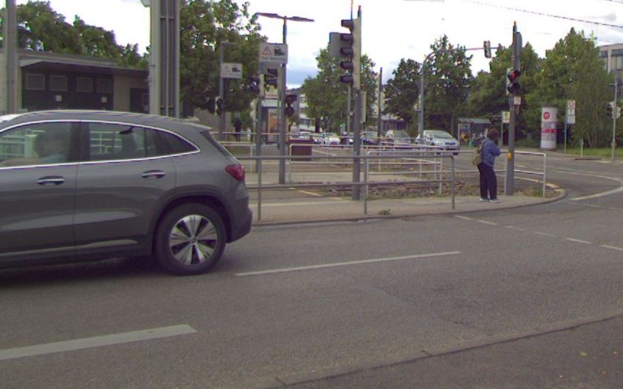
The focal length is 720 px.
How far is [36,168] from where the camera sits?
6.93m

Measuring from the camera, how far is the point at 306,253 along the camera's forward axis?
27.7 ft

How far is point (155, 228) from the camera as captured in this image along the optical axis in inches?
292

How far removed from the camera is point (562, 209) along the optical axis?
1280cm

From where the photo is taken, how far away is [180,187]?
7462 mm

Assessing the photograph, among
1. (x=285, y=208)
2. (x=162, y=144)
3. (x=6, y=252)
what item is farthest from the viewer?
(x=285, y=208)

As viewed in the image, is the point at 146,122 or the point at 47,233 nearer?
the point at 47,233

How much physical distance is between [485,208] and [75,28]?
180 feet

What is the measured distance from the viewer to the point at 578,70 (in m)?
59.8

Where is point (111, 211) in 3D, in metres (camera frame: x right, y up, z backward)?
(-1.89, -0.14, -7.18)

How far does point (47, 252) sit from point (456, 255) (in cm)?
429

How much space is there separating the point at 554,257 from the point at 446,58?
228 feet

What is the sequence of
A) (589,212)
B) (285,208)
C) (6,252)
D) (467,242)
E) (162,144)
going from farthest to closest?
1. (589,212)
2. (467,242)
3. (285,208)
4. (162,144)
5. (6,252)

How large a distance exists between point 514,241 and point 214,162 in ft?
13.8

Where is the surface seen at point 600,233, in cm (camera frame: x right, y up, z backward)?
(409, -55, -986)

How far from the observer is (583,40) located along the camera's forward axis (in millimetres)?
71206

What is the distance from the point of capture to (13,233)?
6781mm

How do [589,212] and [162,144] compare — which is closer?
[162,144]

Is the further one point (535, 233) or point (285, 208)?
point (535, 233)

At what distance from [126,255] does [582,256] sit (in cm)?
514

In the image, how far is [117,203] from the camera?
283 inches

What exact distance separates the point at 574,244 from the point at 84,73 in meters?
26.2

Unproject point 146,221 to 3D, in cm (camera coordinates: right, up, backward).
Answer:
(-160, -24, -732)
